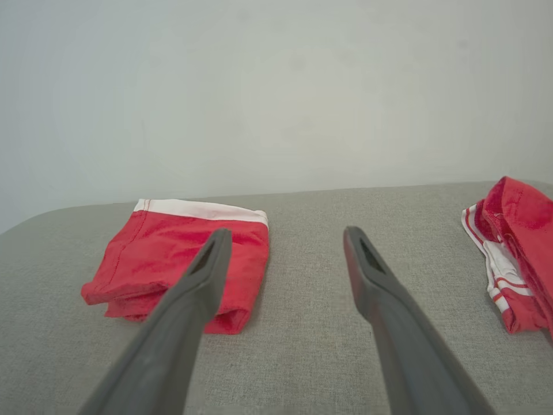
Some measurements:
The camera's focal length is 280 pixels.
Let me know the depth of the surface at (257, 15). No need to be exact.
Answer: Around 20 inches.
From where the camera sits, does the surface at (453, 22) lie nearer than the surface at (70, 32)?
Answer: Yep
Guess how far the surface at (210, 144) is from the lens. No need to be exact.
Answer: 25 inches from the camera.
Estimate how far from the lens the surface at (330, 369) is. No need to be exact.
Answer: I'd estimate 8 inches.
